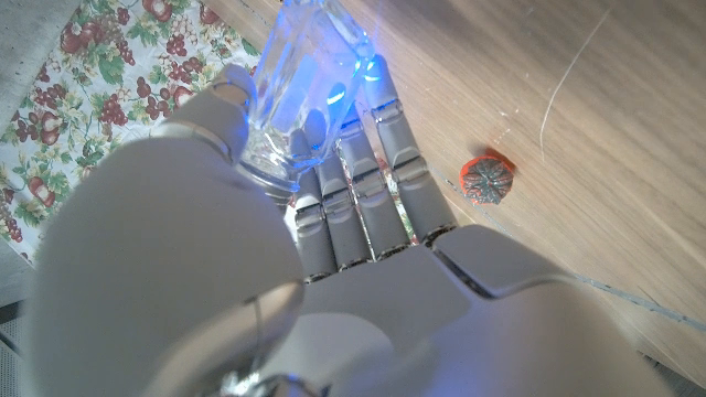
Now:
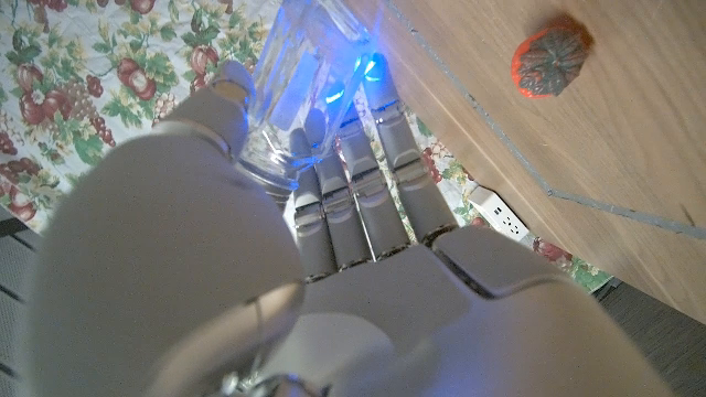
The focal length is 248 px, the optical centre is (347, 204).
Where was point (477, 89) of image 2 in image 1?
[452, 178]
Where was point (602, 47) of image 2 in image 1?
[523, 170]
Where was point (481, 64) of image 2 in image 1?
[449, 163]
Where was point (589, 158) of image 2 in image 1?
[553, 240]
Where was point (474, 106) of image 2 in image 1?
[455, 189]
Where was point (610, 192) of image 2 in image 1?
[583, 268]
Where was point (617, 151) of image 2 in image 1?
[570, 238]
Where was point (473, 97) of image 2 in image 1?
[451, 183]
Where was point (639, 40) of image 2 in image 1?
[542, 171]
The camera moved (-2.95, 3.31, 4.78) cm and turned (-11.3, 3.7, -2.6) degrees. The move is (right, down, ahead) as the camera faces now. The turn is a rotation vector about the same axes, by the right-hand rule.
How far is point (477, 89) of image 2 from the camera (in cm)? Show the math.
Same point in image 1: (452, 178)
Lens distortion: small, but non-square pixels can throw off triangulation
Estimated depth ~ 31.0 cm
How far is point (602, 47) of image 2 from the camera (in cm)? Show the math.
Same point in image 1: (523, 170)
Lens distortion: small, but non-square pixels can throw off triangulation
Estimated depth ~ 16.2 cm
